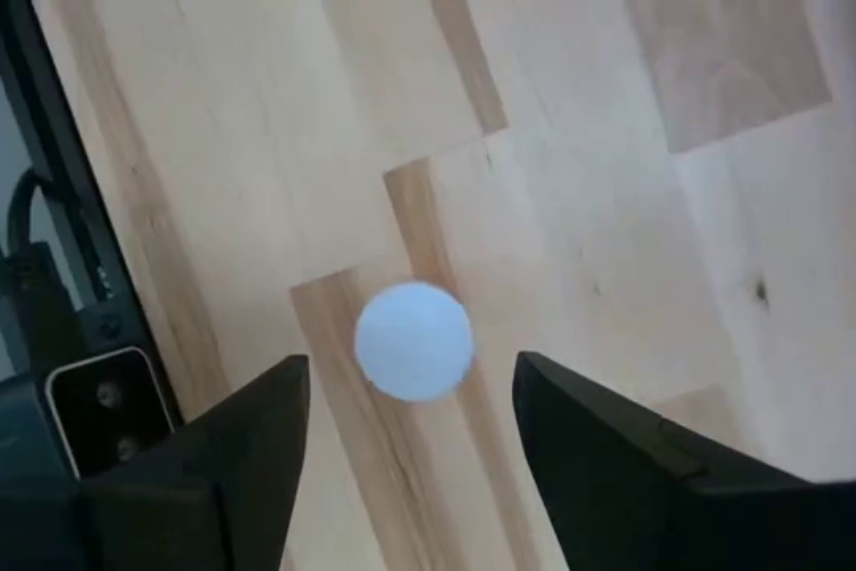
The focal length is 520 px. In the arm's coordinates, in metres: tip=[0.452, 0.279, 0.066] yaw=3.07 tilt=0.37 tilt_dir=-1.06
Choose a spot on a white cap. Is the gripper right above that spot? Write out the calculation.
White cap: at (416, 340)
Spot straight below the gripper: (415, 370)
Error right in the picture ~ 0.001 m
Error up in the picture ~ 0.006 m
Picture right, in the arm's axes = (cos(yaw), sin(yaw)) = (cos(3.07), sin(3.07)) = (-0.997, 0.072)
Picture up, in the arm's axes = (-sin(yaw), cos(yaw)) = (-0.072, -0.997)
Move = error right * picture right + error up * picture up = 0.001 * (-0.997, 0.072) + 0.006 * (-0.072, -0.997) = (-0.001, -0.006) m
Target = tip + move = (0.452, 0.279) + (-0.001, -0.006) = (0.451, 0.273) m
Distance to move = sqrt((-0.001)**2 + (-0.006)**2) = 0.006 m
Lined up (within 0.02 m)? 0.006 < 0.02, so yes
